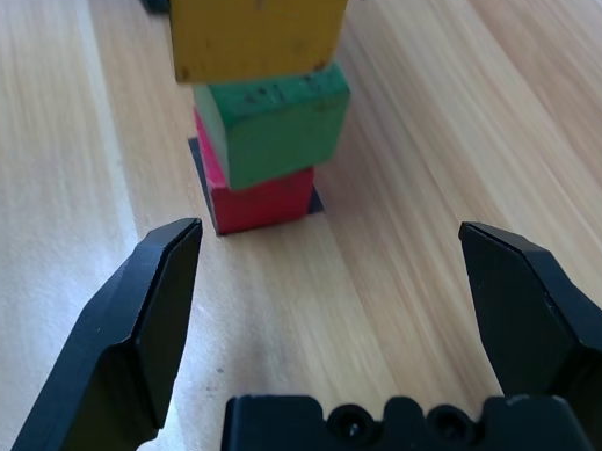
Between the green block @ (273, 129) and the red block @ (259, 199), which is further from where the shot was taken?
the red block

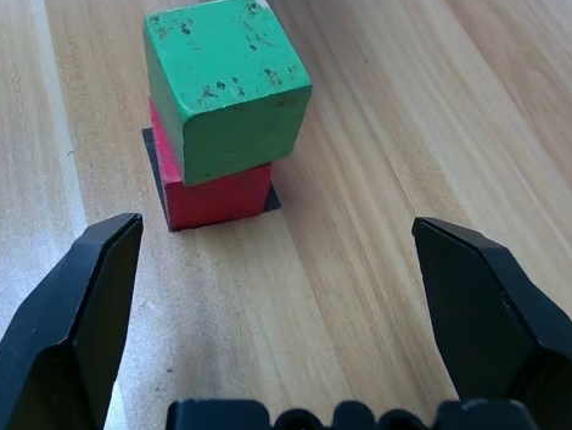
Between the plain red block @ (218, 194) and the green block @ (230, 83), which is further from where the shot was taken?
the plain red block

